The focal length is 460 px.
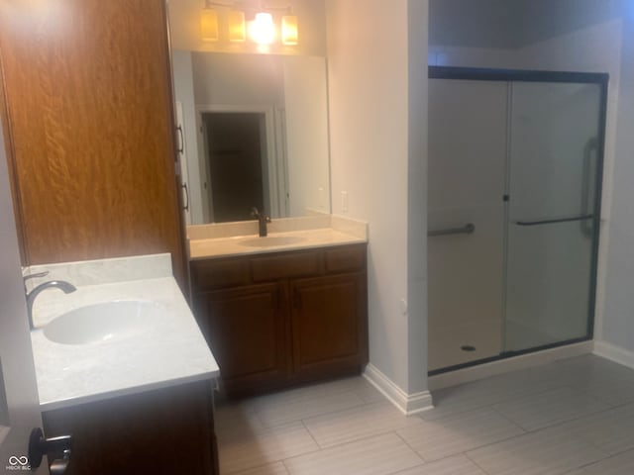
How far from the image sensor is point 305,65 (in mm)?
2971

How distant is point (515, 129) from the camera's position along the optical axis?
3.18 metres

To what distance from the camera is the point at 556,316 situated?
129 inches

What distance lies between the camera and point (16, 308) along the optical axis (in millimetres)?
735

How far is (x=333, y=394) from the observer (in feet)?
8.57

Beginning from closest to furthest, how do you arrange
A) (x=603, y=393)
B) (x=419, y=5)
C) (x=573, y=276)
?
(x=419, y=5), (x=603, y=393), (x=573, y=276)

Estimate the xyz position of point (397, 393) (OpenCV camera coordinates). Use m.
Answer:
(0.44, 0.84, 2.46)

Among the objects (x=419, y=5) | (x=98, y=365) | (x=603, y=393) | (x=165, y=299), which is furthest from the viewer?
(x=603, y=393)

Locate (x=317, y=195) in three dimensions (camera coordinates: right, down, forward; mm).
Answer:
(3, -286, 3107)

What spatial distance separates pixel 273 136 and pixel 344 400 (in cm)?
170

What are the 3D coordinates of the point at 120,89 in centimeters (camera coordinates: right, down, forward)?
(-79, -60, 184)

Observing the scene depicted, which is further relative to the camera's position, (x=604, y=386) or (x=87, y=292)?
(x=604, y=386)

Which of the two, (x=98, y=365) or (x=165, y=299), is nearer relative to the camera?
(x=98, y=365)

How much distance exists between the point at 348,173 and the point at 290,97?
2.16 ft

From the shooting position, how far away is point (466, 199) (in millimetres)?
3352

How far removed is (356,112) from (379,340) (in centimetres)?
134

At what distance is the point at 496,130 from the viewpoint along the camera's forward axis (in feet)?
10.6

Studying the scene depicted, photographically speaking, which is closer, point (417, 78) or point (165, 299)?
point (165, 299)

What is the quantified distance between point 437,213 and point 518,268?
742 millimetres

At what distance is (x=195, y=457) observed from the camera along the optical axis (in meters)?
1.17

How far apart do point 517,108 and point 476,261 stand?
113cm

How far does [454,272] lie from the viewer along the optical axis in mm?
3418

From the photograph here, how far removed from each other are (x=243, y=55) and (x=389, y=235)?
1.46 metres
